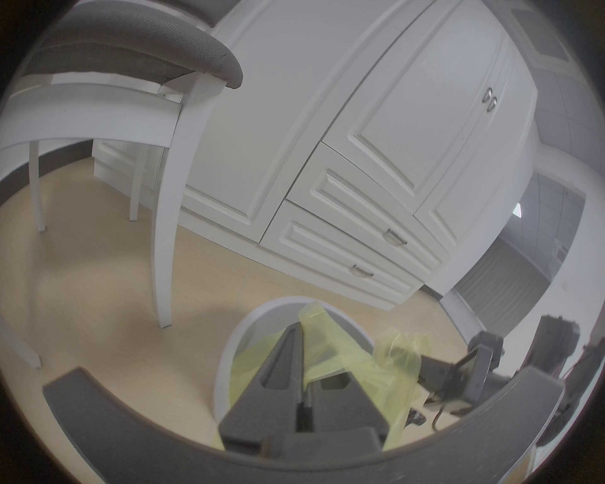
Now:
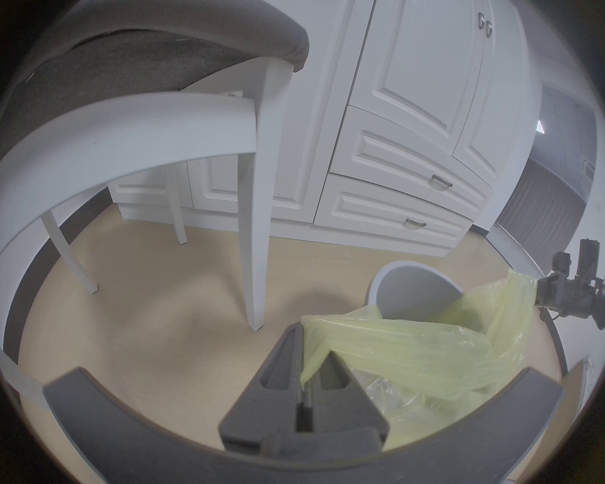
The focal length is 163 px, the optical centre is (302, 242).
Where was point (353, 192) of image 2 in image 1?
[304, 224]
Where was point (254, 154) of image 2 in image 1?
[168, 149]
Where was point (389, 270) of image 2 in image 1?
[289, 303]
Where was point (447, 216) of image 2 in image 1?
[397, 272]
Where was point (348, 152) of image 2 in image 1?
[308, 185]
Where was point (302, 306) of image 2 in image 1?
[217, 319]
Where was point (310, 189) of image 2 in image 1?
[263, 209]
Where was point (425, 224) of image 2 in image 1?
[373, 274]
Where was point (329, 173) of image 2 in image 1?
[285, 200]
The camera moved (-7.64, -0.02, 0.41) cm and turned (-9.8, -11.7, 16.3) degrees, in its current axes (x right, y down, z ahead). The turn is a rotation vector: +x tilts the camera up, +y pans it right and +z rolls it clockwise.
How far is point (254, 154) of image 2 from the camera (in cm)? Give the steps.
Same point in image 1: (168, 149)
Lens distortion: too large to triangulate
Depth ~ 11.0 cm
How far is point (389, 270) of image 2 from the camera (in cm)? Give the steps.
Same point in image 1: (289, 303)
Lens distortion: too large to triangulate
Depth ~ 20.4 cm
